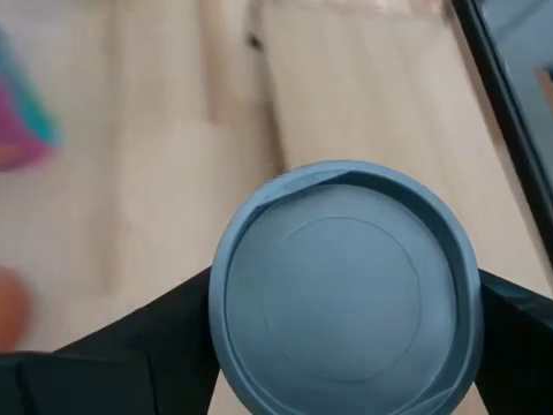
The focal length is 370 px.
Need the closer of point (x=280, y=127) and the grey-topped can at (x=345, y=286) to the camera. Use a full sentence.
Comparing point (x=280, y=127) with the grey-topped can at (x=345, y=286), the nearer to the camera is the grey-topped can at (x=345, y=286).

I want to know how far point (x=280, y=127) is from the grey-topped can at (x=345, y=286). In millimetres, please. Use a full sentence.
A straight line from point (x=280, y=127) to the grey-topped can at (x=345, y=286) would be 215 mm long.

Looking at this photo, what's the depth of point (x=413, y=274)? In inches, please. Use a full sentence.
Seen from the camera, point (x=413, y=274) lies at a depth of 3.6 in.

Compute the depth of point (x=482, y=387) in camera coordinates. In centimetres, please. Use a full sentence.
The distance from the camera to point (x=482, y=387) is 8.3 cm.

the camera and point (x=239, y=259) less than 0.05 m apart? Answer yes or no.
No.

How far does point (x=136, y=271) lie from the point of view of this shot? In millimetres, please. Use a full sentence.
The range from the camera to point (x=136, y=271) is 273 mm.

